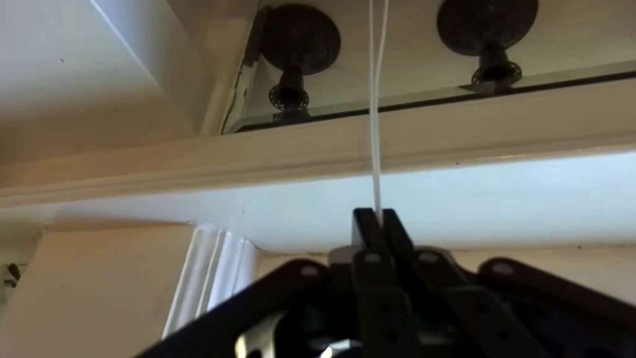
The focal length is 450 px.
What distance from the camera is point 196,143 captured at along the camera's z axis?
0.319 meters

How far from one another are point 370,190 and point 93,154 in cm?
23.5

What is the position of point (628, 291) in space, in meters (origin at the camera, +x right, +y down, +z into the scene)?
(0.157, 0.057, 0.238)

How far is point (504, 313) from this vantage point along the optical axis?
0.323 ft

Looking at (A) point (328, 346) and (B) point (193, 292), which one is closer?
(A) point (328, 346)

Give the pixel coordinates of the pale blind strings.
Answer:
[374,126]

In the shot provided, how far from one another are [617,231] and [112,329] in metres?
0.277

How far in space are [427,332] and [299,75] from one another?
1.268 feet

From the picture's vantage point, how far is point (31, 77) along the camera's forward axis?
11.41 inches

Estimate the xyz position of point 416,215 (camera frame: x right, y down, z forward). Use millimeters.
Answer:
(52, 19, 245)

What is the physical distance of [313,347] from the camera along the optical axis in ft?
0.402

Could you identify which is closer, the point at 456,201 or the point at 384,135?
the point at 456,201

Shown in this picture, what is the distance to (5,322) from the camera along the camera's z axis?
0.286 metres

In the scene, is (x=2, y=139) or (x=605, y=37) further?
(x=605, y=37)

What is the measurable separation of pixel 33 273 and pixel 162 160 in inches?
4.56

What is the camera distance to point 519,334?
0.091 meters

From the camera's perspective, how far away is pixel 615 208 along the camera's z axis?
223mm

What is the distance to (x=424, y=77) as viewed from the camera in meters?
0.525
